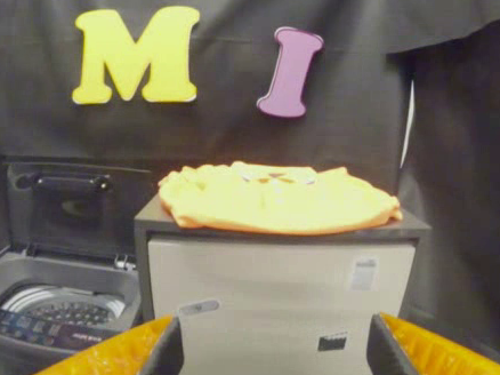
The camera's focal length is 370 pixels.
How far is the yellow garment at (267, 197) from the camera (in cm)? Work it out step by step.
Real size ≈ 31.1 cm
Opposite edges: (158, 191), (399, 206)
Size in pixels = √((399 − 158)² + (206 − 191)²) = 241 px
Depth = focal length × real size / size in pixels = 370 × 31.1 / 241 = 47.7 cm
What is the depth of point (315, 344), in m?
0.467
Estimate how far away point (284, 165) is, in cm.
108.5
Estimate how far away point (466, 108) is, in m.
0.771
